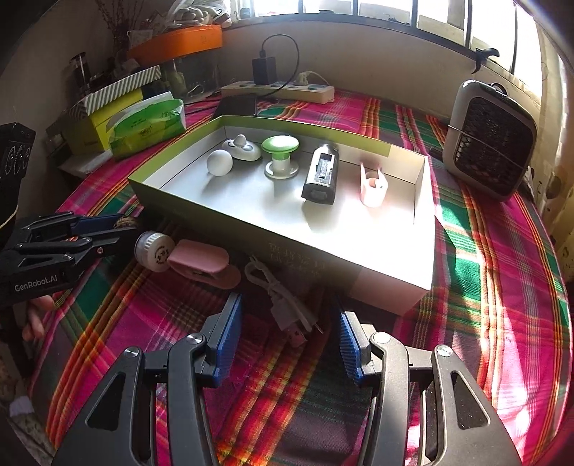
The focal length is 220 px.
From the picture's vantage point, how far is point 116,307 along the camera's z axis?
0.124 metres

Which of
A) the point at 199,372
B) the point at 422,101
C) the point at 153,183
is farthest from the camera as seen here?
the point at 422,101

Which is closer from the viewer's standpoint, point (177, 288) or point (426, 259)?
point (426, 259)

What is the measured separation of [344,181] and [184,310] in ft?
0.562

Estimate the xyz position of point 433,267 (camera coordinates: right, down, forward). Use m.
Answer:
(0.111, 0.020, 0.137)

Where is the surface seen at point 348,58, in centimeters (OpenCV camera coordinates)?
(15.3, -44.3, 38.3)

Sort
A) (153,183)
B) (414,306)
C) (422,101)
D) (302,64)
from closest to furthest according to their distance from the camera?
(414,306) → (153,183) → (422,101) → (302,64)

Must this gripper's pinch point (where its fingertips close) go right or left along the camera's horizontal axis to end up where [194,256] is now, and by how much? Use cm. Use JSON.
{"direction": "left", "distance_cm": 5.5}

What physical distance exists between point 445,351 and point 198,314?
132 mm

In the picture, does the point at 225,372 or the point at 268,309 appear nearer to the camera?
the point at 225,372

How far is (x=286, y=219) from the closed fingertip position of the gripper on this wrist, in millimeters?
65

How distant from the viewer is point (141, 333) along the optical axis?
4.47 inches

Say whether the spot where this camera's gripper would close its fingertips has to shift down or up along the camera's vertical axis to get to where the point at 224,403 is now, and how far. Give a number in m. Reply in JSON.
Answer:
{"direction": "down", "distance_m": 0.050}

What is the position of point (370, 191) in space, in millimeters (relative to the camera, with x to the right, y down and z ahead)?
(69, -39, 165)

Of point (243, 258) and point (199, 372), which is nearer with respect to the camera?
point (199, 372)

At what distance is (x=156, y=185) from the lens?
19.4 centimetres

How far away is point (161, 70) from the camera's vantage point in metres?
0.373

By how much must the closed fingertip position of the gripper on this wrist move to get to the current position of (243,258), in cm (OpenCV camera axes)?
(-2.9, -2.4, 1.8)

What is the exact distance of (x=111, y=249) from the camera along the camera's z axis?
0.400 feet

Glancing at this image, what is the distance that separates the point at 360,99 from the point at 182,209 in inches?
17.83

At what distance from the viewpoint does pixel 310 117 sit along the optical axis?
0.990 feet

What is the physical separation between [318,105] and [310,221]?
309mm

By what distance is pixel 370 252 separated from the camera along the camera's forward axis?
0.481ft

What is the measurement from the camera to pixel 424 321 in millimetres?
113

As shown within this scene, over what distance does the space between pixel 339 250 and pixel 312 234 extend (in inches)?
0.89

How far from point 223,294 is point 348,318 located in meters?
0.078

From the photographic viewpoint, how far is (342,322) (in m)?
0.095
